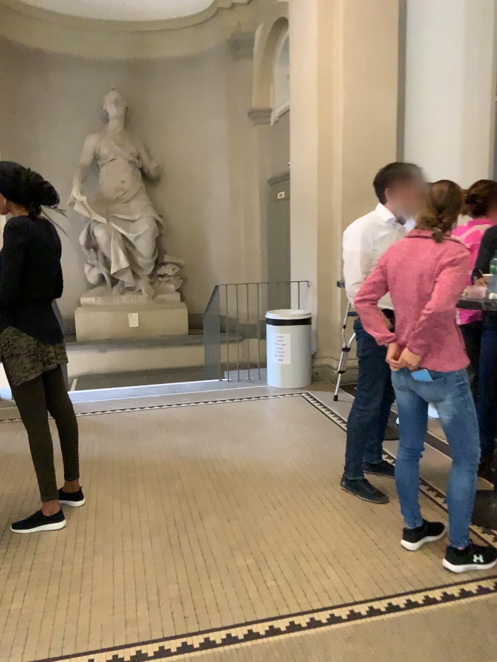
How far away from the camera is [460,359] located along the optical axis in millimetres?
2295

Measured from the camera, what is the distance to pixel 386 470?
10.4 feet

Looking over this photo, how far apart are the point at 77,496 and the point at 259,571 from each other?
1.05 meters

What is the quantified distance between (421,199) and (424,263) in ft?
0.93

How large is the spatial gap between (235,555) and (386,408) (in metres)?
1.13

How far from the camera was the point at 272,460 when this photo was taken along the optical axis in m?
3.56

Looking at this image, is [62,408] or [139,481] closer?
[62,408]

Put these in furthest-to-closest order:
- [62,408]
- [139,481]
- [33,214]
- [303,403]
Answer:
[303,403] → [139,481] → [62,408] → [33,214]

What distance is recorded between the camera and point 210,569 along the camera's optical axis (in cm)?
238

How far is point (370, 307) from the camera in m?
2.43

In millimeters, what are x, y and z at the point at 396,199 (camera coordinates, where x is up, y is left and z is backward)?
(586, -660, -2480)

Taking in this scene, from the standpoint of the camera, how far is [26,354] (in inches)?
102

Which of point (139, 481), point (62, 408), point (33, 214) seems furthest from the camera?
point (139, 481)

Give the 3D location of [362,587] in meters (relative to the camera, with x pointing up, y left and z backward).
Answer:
(-1.05, -0.46, -2.25)

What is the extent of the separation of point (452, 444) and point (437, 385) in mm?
268

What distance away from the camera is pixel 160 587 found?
227 cm

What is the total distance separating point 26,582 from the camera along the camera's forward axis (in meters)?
2.32

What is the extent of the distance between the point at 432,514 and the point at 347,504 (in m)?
0.43

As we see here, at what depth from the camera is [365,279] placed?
8.01 feet

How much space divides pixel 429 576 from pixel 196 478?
1.47m

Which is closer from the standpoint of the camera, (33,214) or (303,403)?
(33,214)

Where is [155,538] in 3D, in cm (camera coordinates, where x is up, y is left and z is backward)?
(-100, 45, -264)

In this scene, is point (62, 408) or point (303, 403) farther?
point (303, 403)
